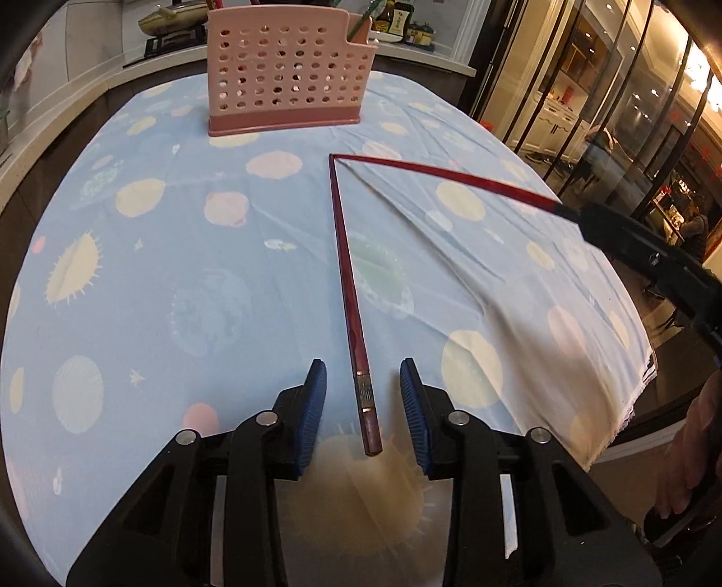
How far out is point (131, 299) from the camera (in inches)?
4.81

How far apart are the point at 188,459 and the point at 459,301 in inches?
6.42

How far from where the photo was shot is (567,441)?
4.89 inches

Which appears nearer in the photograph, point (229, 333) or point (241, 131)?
point (229, 333)

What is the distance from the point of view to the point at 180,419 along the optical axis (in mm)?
99

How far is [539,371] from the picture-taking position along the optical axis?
0.151 metres

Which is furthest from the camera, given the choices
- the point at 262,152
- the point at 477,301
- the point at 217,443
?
the point at 262,152

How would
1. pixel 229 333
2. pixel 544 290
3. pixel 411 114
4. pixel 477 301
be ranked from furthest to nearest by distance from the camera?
pixel 411 114 → pixel 544 290 → pixel 477 301 → pixel 229 333

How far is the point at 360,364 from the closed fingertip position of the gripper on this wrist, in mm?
1

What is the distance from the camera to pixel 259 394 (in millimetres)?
115

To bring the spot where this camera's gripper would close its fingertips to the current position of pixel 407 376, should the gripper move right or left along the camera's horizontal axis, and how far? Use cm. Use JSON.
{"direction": "right", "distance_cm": 1.9}

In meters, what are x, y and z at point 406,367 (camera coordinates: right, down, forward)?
(0.019, 0.032, 0.116)

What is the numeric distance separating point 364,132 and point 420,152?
68mm

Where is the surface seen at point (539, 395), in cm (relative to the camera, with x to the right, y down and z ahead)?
(11.2, 6.5, 14.1)

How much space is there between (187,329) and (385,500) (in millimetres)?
128

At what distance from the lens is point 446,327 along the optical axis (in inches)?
6.15

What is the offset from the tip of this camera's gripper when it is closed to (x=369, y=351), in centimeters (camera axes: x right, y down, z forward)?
(0.4, -0.5, 0.8)

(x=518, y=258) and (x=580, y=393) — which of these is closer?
(x=580, y=393)

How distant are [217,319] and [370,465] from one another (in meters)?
0.104

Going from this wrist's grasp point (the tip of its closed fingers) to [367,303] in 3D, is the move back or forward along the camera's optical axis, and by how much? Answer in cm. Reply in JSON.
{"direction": "forward", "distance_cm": 2.4}

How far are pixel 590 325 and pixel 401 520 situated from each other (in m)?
0.224

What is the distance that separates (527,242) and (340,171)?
7.25 inches

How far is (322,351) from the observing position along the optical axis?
13.4 centimetres

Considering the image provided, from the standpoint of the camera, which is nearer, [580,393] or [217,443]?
[217,443]

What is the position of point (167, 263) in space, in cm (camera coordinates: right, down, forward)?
(-12.0, -1.8, 14.1)

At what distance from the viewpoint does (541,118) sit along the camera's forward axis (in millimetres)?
2129

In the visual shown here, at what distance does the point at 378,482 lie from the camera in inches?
4.05
